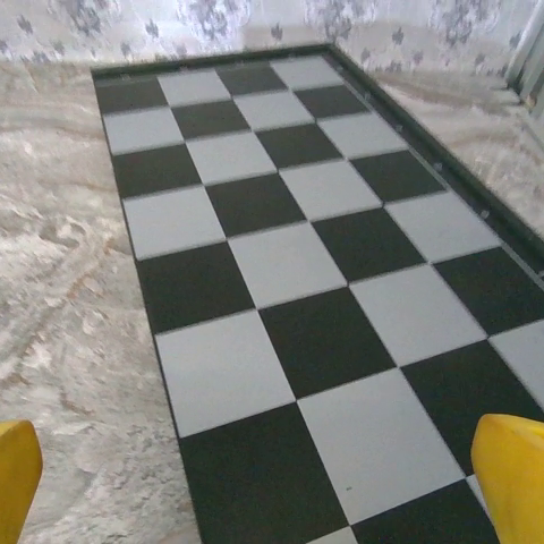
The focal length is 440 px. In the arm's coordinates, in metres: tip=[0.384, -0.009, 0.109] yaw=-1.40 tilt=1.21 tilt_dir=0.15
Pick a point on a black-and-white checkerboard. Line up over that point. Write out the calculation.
Black-and-white checkerboard: at (320, 261)
Where the gripper would land: (250, 507)
Gap right in the picture ~ 0.030 m
Gap up in the picture ~ 0.097 m
Picture right, in the arm's axes = (cos(yaw), sin(yaw)) = (cos(-1.40), sin(-1.40)) = (0.170, -0.985)
Picture up, in the arm's axes = (-sin(yaw), cos(yaw)) = (0.985, 0.170)
Move = gap right * picture right + gap up * picture up = 0.030 * (0.170, -0.985) + 0.097 * (0.985, 0.170) = (0.101, -0.013) m
Goal = tip + move = (0.384, -0.009) + (0.101, -0.013) = (0.485, -0.022) m
Distance to move = sqrt(0.101**2 + (-0.013)**2) = 0.102 m
Lined up already (within 0.02 m)? 0.102 >= 0.02, so no
